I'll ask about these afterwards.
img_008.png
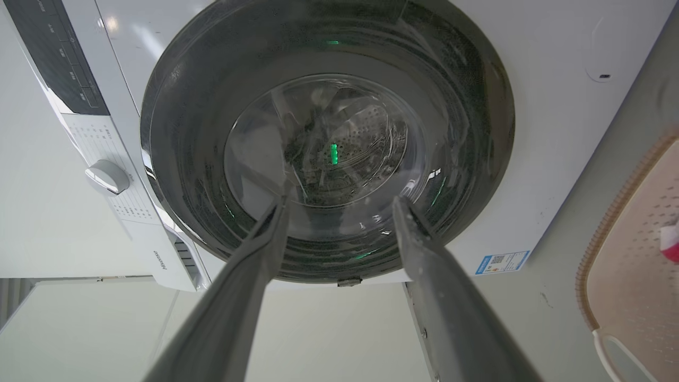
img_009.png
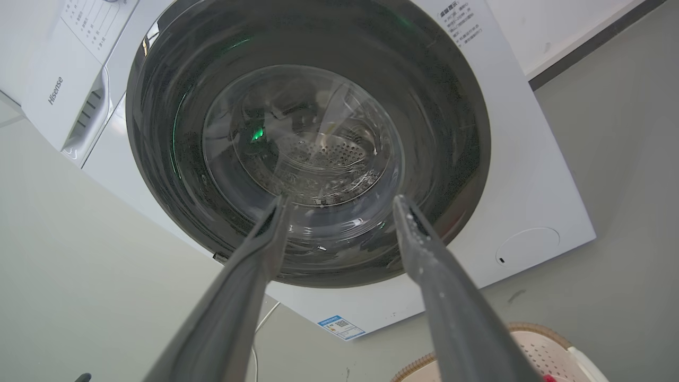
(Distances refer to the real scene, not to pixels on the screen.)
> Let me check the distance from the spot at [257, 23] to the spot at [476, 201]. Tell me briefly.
Just about 34.5 cm.
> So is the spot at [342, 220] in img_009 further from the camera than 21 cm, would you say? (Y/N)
Y.
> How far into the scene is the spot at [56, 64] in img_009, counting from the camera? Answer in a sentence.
I'd estimate 36.0 cm.
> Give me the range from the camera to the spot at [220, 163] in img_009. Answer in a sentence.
Its depth is about 41.9 cm.
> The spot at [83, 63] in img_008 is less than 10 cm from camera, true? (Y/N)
N.
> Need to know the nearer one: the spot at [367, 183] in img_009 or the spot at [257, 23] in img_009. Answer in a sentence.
The spot at [257, 23] in img_009 sits closer.
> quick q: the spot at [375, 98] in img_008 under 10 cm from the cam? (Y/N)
N.
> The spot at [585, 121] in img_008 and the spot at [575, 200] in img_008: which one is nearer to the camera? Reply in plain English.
The spot at [585, 121] in img_008, by the look of it.
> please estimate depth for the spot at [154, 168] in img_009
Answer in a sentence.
Its depth is about 38.9 cm.
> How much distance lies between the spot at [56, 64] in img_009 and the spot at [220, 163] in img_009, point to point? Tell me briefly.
Close to 27.3 cm.
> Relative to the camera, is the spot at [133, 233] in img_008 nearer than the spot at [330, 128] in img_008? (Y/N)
N.
